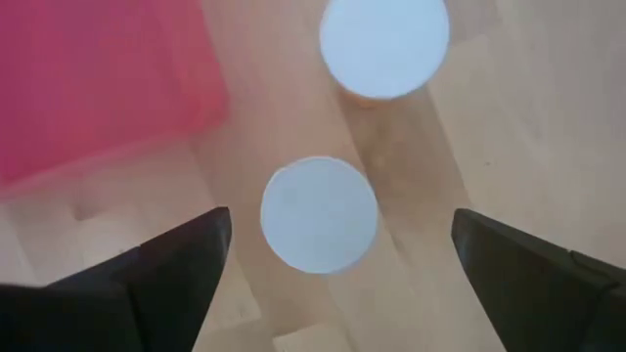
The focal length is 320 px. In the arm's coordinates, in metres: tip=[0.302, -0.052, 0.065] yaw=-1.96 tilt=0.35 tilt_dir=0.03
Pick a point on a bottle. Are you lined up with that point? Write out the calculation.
Bottle: at (320, 212)
Going straight down, the gripper lands at: (344, 223)
Gap right in the image ≈ -0.009 m
Gap up in the image ≈ 0.004 m
Image right, in the arm's axes = (cos(yaw), sin(yaw)) = (cos(-1.96), sin(-1.96)) = (-0.379, -0.925)
Image up, in the arm's axes = (-sin(yaw), cos(yaw)) = (0.925, -0.379)
Move = gap right × image right + gap up × image up = -0.009 × (-0.379, -0.925) + 0.004 × (0.925, -0.379) = (0.007, 0.007) m
Target = tip + move = (0.302, -0.052) + (0.007, 0.007) = (0.309, -0.045) m
Length of the move = √(0.007² + 0.007²) = 0.010 m
Lined up (within 0.02 m)? 0.010 < 0.02, so yes
